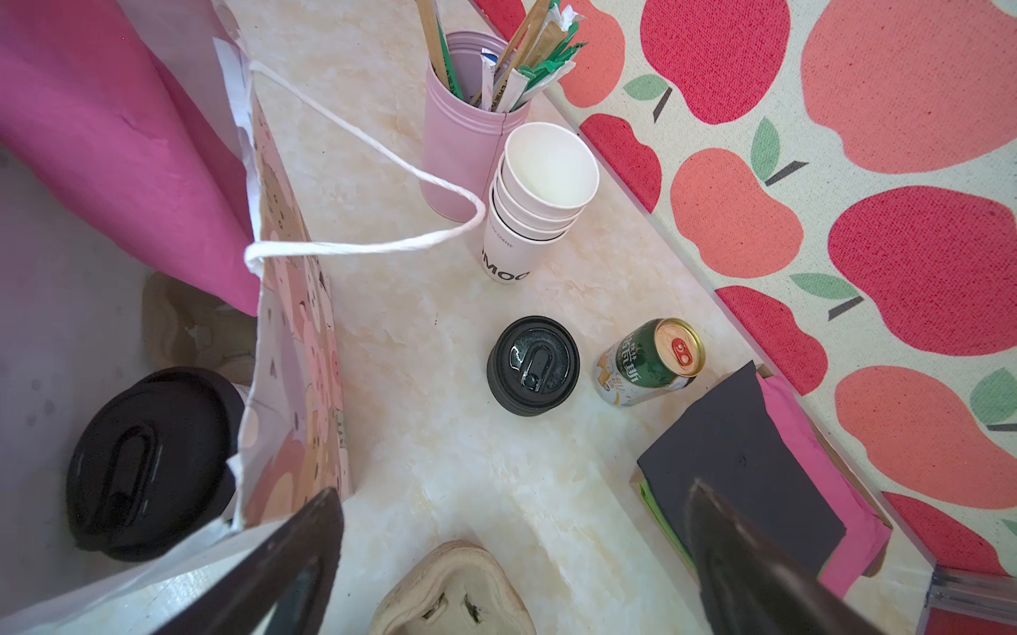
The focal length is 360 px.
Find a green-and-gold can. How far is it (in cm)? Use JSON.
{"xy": [649, 360], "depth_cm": 32.6}
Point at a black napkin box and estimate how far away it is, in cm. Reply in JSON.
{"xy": [738, 467], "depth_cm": 37.2}
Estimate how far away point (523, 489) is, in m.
0.354
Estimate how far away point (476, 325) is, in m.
0.406
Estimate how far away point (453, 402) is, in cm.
36.7
